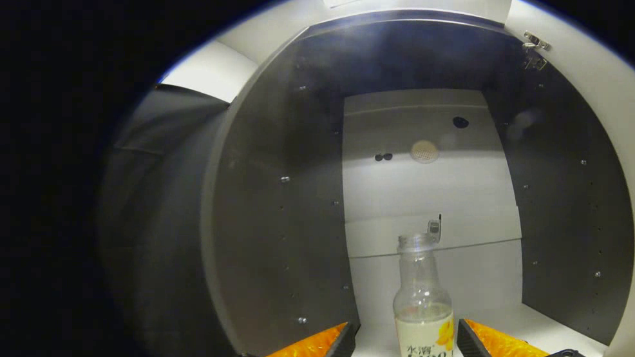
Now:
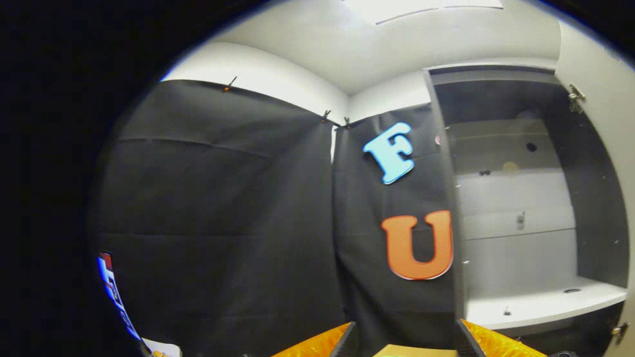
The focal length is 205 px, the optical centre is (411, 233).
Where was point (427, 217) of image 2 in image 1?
hidden
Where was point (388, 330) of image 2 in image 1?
hidden
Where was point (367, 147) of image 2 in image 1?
hidden
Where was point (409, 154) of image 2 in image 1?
hidden
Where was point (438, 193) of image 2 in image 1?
hidden
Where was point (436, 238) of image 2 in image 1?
hidden
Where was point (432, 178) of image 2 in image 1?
hidden
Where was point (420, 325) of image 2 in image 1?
hidden
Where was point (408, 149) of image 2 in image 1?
hidden
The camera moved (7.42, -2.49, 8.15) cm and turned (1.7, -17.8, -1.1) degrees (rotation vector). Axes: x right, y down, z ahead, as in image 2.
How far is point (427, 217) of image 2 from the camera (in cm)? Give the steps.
In image 1: hidden, so can't triangulate
Depth by eye ≈ 78.0 cm
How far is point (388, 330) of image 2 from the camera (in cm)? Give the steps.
In image 1: hidden, so can't triangulate
Depth by eye ≈ 79.9 cm
